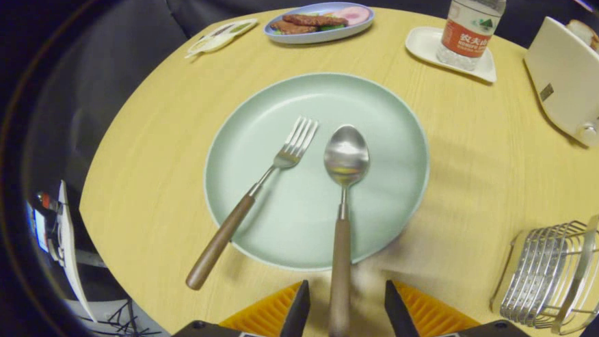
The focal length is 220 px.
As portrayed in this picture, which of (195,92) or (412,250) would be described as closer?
(412,250)

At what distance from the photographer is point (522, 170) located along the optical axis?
0.466ft

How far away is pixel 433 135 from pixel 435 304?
176 millimetres

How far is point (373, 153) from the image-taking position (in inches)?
7.34

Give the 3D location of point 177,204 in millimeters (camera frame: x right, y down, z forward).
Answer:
(-145, 42, 223)

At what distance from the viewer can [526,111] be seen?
170mm

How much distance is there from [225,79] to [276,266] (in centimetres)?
31.3

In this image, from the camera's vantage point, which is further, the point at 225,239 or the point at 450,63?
the point at 450,63

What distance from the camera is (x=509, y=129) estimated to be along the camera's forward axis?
0.550 feet

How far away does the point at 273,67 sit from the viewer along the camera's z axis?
296 millimetres

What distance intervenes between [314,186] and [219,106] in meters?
0.195

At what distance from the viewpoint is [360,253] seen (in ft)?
0.460

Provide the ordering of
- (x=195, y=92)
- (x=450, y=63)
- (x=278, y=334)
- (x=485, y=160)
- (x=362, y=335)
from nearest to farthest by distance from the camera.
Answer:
(x=278, y=334), (x=362, y=335), (x=485, y=160), (x=450, y=63), (x=195, y=92)

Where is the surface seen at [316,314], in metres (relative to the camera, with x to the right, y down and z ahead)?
(0.006, 0.132, 0.139)

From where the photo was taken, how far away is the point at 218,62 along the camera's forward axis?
1.167 feet

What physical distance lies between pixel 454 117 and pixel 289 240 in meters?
0.221

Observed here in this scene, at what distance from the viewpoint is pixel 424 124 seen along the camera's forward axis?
0.195 m

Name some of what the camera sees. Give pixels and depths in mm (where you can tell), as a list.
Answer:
- wire cutlery holder (560, 273)
- round pale-green plate (385, 115): 196 mm
- wooden-handled spoon (343, 211): 157 mm
